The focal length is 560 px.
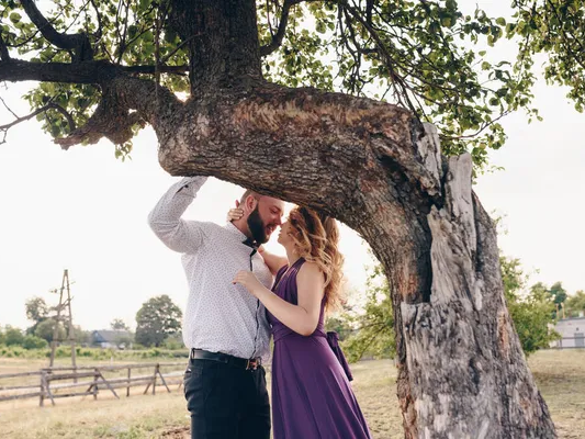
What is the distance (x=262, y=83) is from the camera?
3858mm

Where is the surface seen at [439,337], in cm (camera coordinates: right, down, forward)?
(76, 61, 288)

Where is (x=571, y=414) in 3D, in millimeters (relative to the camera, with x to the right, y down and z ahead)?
(5320, 3716, 10599)

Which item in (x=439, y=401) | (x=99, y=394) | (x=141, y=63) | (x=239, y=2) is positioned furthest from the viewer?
(x=99, y=394)

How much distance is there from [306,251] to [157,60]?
1.83 m

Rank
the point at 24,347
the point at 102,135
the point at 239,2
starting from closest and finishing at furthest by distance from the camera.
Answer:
the point at 239,2, the point at 102,135, the point at 24,347

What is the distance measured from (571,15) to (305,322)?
6.02 meters

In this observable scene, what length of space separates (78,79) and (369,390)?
47.0 feet

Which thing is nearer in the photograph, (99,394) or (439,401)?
(439,401)

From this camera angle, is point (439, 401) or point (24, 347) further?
point (24, 347)

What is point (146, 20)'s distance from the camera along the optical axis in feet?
22.4

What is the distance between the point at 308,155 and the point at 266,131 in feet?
1.09

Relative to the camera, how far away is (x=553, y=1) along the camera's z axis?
7.60 metres

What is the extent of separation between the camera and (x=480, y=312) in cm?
290

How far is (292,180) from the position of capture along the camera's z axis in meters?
3.44

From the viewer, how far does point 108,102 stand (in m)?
5.25

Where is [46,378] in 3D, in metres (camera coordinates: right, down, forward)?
(-8.15, 5.25, 18.49)

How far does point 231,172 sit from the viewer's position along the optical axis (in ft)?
12.1

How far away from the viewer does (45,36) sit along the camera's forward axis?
577cm

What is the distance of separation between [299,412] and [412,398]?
0.96 meters

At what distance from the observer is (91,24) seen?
7.86m

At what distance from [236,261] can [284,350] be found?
728 millimetres
